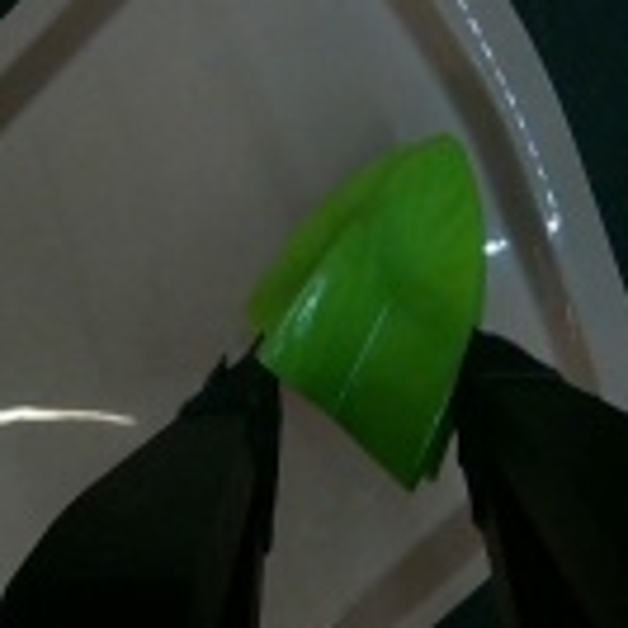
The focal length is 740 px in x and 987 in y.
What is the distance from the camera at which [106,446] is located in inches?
7.86

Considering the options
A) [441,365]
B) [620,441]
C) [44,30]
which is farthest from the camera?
[44,30]

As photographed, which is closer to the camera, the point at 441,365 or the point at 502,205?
the point at 441,365

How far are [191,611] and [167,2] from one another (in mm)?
132

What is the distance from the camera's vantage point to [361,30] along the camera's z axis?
0.180 metres

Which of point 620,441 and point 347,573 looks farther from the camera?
point 347,573

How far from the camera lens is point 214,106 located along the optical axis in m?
0.182

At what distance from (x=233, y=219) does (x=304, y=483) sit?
58mm

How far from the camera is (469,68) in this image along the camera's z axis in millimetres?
179

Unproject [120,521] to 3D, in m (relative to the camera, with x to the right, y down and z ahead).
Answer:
(-0.022, 0.017, 0.084)

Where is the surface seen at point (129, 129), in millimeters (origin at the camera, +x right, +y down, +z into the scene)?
(-45, -34, 182)

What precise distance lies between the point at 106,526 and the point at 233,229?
0.111m

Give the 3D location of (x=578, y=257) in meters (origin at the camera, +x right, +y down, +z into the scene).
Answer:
(0.068, -0.011, 0.190)

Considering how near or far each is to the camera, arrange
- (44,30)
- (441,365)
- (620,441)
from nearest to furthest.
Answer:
(620,441) → (441,365) → (44,30)

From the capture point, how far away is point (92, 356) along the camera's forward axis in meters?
0.194

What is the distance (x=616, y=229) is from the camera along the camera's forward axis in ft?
0.635

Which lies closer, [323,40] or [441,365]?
[441,365]

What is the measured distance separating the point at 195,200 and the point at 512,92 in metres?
0.081

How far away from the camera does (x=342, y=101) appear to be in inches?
7.21

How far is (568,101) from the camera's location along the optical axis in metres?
0.186

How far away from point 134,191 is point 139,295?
0.020 meters

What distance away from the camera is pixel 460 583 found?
208mm

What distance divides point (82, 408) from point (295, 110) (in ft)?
0.265
